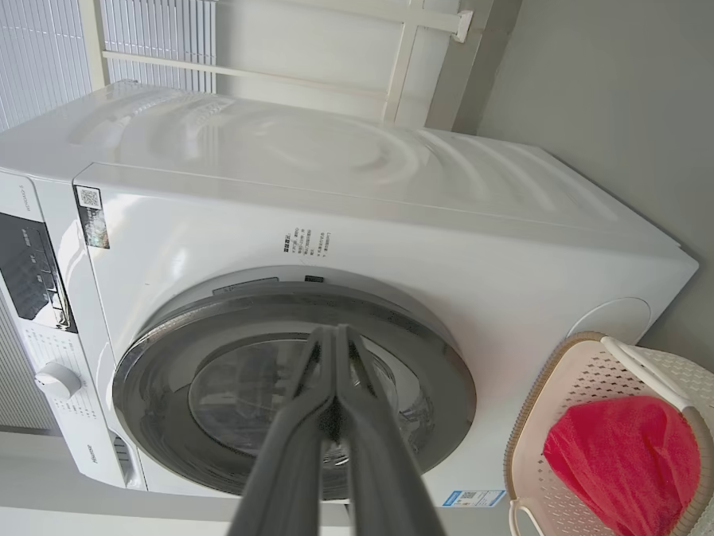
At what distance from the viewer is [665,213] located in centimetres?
54.5

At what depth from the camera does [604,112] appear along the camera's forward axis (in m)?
0.675

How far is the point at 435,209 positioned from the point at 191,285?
28.5 cm

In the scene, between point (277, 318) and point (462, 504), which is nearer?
point (277, 318)

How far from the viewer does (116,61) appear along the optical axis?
1.047 meters

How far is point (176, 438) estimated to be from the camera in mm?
536

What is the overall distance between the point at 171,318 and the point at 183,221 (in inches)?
4.15

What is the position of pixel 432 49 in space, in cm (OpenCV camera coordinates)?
(21.0, -62.1, 112.4)

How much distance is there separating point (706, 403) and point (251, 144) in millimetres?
550

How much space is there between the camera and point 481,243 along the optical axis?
1.397 ft

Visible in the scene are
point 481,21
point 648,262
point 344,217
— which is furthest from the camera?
point 481,21

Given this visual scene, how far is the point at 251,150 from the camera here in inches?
19.29

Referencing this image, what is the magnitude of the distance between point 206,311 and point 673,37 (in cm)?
71.7

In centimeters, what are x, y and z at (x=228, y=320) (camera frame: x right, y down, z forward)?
(-13.8, 5.6, 39.9)

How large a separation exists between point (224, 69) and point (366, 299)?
1.000 metres

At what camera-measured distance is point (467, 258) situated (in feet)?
1.429

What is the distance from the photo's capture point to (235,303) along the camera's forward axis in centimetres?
38.4

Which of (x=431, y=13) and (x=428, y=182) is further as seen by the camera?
(x=431, y=13)

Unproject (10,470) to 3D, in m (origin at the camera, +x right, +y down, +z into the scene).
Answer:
(-1.670, 0.981, 1.646)

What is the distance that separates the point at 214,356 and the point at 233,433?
8.07 inches

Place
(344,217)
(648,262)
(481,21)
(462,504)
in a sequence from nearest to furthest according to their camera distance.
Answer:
(344,217)
(648,262)
(462,504)
(481,21)

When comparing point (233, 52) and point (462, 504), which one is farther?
point (233, 52)

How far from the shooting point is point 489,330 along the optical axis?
0.500 metres
